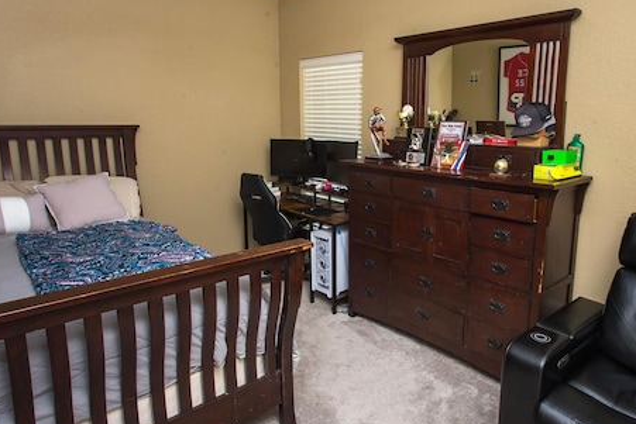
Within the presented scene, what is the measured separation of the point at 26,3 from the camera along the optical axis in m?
3.11

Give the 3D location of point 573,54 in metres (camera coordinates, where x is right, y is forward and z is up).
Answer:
(1.37, 2.17, 0.85)

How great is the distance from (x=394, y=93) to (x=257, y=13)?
1740 mm

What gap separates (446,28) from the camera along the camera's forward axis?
9.07ft

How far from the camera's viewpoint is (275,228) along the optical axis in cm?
317

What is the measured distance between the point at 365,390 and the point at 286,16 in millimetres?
3389

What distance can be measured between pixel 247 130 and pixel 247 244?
113cm

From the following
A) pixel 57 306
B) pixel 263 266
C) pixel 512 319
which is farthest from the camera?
pixel 512 319

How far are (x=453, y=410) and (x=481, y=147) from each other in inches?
56.1

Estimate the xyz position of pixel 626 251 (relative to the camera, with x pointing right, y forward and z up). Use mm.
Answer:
(1335, 1745, -172)

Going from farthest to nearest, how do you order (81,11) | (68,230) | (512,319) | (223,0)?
(223,0) > (81,11) > (68,230) > (512,319)

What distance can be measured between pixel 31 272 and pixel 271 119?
108 inches

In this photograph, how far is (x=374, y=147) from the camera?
3.40 meters

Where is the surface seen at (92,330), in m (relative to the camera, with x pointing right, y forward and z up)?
(-0.70, 1.46, -0.37)

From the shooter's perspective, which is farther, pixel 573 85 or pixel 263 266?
pixel 573 85

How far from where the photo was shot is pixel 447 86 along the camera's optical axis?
284 centimetres

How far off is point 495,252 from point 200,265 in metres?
1.45

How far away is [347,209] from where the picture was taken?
3.21m

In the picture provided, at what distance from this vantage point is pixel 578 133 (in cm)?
220

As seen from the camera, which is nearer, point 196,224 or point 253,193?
point 253,193

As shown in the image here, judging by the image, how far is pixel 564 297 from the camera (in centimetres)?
233

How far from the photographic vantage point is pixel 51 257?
226 centimetres

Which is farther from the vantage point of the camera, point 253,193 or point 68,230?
point 253,193
